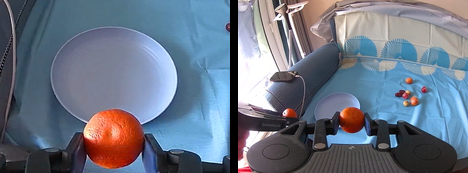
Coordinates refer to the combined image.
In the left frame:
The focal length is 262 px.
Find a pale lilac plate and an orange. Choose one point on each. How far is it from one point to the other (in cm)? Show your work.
Pale lilac plate: pixel (115, 73), depth ≈ 43.5 cm
Orange: pixel (113, 138), depth ≈ 13.8 cm
Difference across the image ≈ 3.8 cm
Depth difference = 43.5 - 13.8 = 29.7 cm
Straight-line distance = sqrt(difference across the image^2 + depth difference^2) = sqrt(3.8^2 + 29.7^2) = 29.9 cm
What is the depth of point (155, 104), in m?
0.397
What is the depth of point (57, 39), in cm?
46.1
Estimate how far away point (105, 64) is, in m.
0.443
